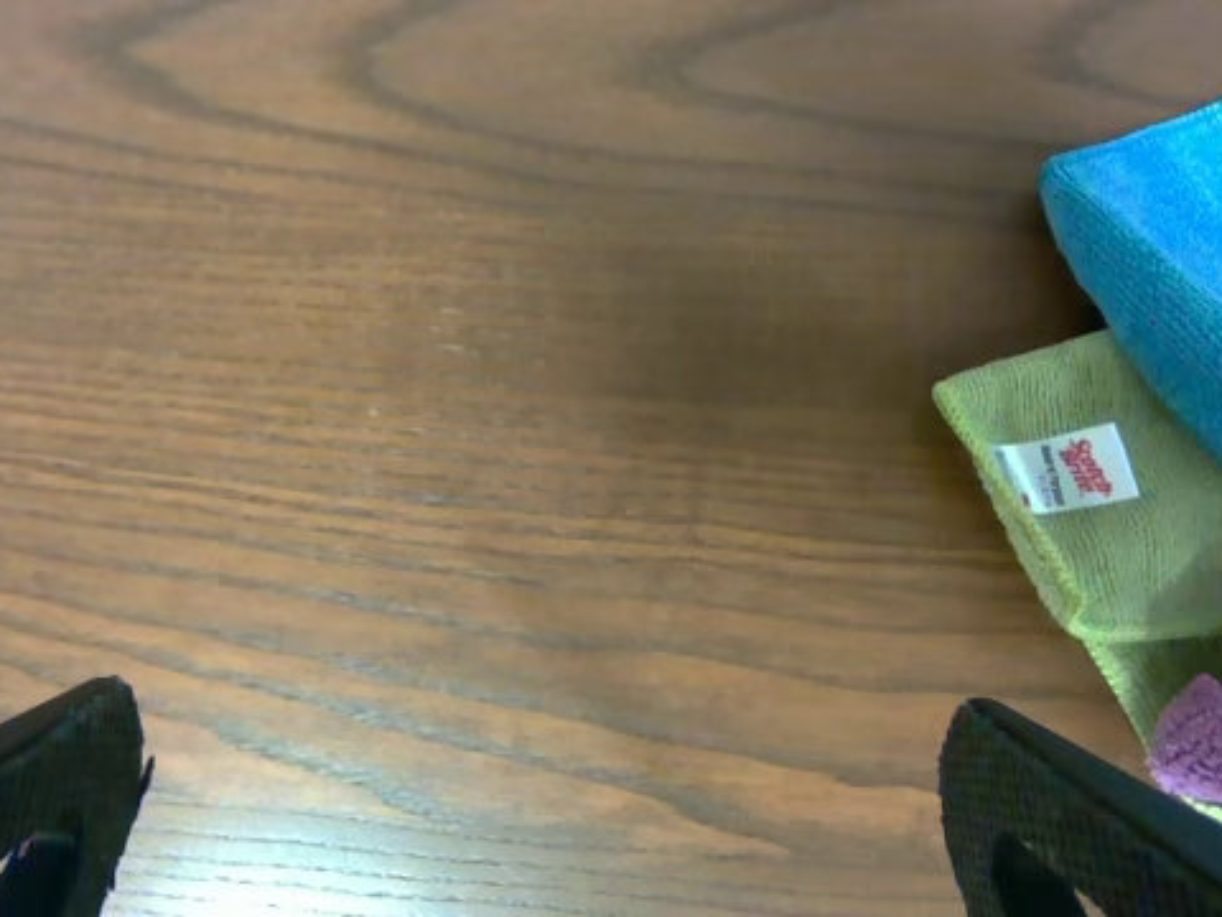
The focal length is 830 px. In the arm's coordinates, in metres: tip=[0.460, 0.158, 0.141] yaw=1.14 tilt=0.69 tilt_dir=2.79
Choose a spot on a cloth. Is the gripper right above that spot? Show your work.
Cloth: at (1202, 212)
Spot straight below the gripper: (571, 710)
Error right in the image ≈ 0.192 m
Error up in the image ≈ 0.147 m
Image right, in the arm's axes = (cos(yaw), sin(yaw)) = (cos(1.14), sin(1.14)) = (0.418, 0.909)
Image up, in the arm's axes = (-sin(yaw), cos(yaw)) = (-0.909, 0.418)
Move = error right × image right + error up × image up = 0.192 × (0.418, 0.909) + 0.147 × (-0.909, 0.418) = (-0.053, 0.236) m
New position = tip + move = (0.460, 0.158) + (-0.053, 0.236) = (0.407, 0.394) m
Distance to move = √((-0.053)² + 0.236²) = 0.242 m
Lined up (within 0.02 m)? 0.242 ≥ 0.02, so no
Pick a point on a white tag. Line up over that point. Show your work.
White tag: at (1067, 469)
Spot straight below the gripper: (571, 710)
Error right in the image ≈ 0.138 m
Error up in the image ≈ 0.066 m
Image right, in the arm's axes = (cos(yaw), sin(yaw)) = (cos(1.14), sin(1.14)) = (0.418, 0.909)
Image up, in the arm's axes = (-sin(yaw), cos(yaw)) = (-0.909, 0.418)
Move = error right × image right + error up × image up = 0.138 × (0.418, 0.909) + 0.066 × (-0.909, 0.418) = (-0.002, 0.153) m
New position = tip + move = (0.460, 0.158) + (-0.002, 0.153) = (0.458, 0.311) m
Distance to move = √((-0.002)² + 0.153²) = 0.153 m
Lined up before the move (within 0.02 m)? 0.153 ≥ 0.02, so no
